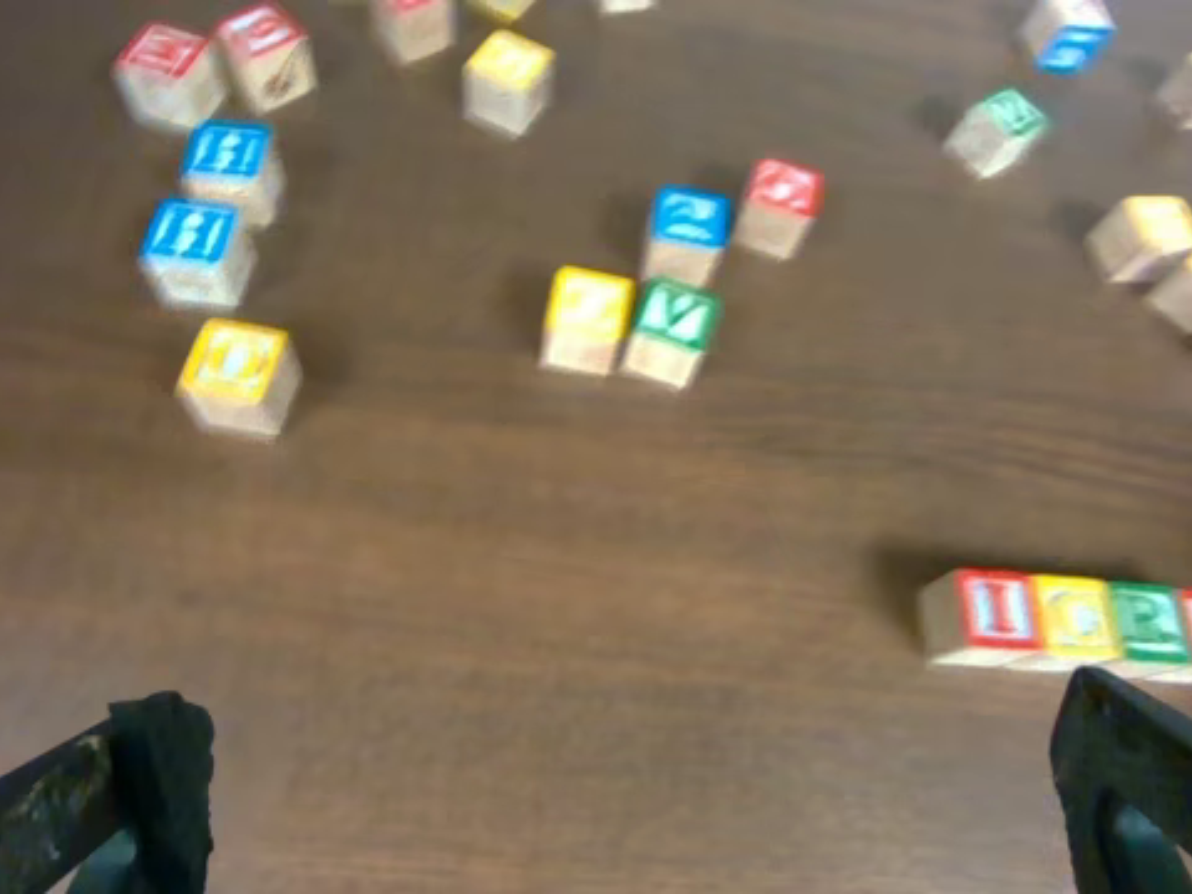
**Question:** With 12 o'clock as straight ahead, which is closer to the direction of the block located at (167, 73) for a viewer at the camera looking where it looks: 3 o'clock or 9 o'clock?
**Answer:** 9 o'clock

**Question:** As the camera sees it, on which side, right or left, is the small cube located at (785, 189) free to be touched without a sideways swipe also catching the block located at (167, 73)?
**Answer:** right

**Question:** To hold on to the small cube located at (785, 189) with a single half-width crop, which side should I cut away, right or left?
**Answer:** left

